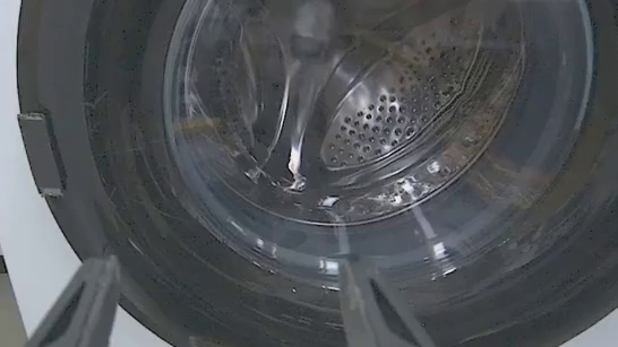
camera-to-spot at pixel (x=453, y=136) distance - 480 millimetres
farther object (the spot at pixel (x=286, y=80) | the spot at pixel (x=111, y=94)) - the spot at pixel (x=286, y=80)
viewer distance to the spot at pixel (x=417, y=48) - 446 millimetres
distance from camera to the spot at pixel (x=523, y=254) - 447 millimetres
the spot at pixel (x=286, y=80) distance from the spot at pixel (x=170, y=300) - 200 millimetres
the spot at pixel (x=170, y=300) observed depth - 436 millimetres
